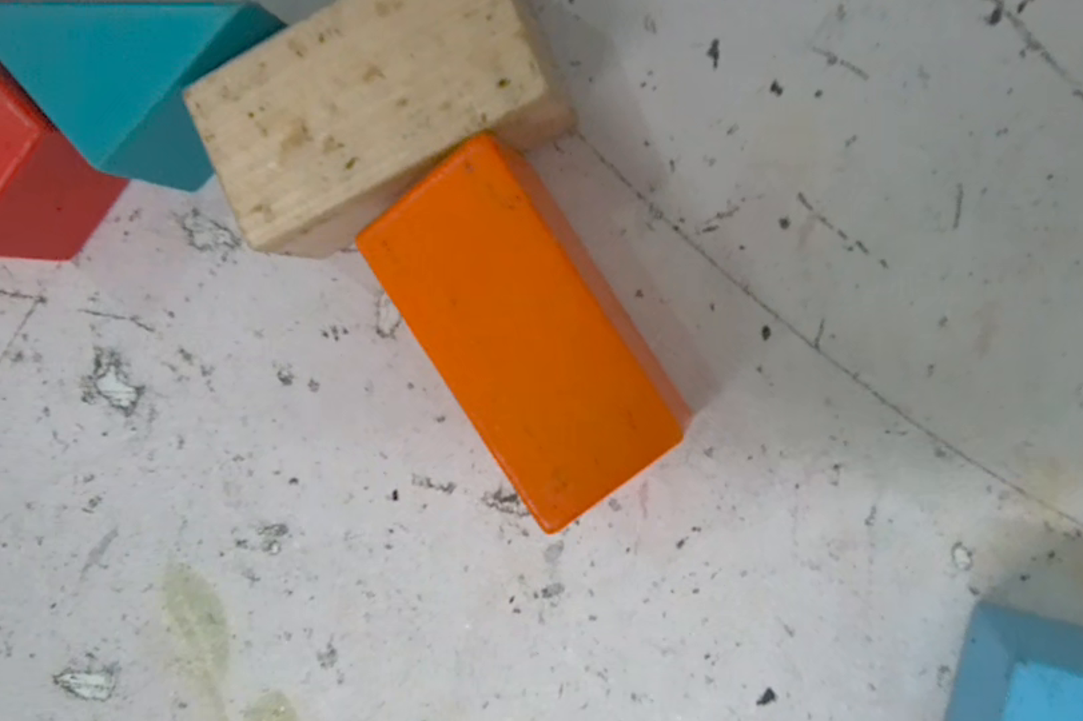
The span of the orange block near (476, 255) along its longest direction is six centimetres.
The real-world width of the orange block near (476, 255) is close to three centimetres.
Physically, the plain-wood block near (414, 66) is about six centimetres in length.
